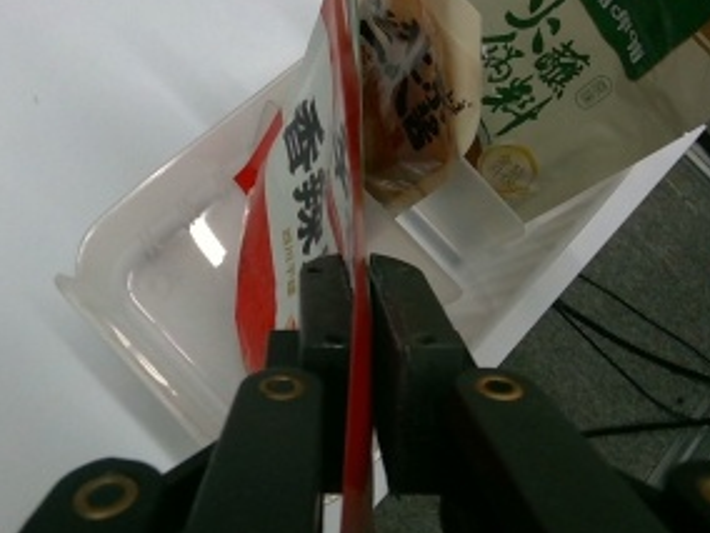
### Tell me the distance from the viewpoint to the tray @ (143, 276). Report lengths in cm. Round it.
27 cm

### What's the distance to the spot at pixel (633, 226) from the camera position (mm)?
1155 mm

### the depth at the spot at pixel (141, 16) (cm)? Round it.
30 cm

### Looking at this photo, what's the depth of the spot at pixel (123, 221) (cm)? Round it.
25 cm

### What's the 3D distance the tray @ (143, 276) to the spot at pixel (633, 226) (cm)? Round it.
112 cm

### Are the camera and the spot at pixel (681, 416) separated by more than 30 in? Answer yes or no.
yes

